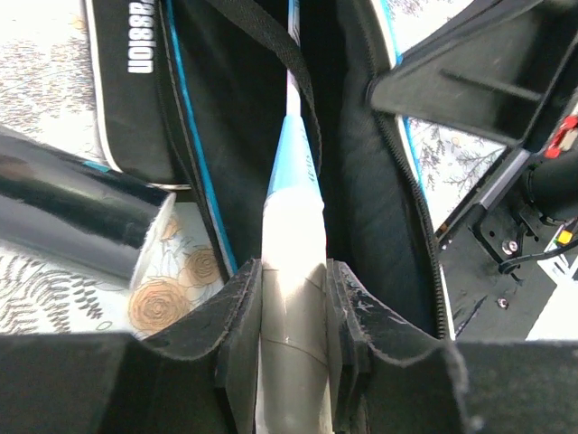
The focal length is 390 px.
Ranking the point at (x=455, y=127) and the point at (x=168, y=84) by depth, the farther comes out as the point at (x=168, y=84).
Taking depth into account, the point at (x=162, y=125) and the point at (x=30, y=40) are 0.12 m apart.
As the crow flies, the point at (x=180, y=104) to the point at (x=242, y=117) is 0.05 m.
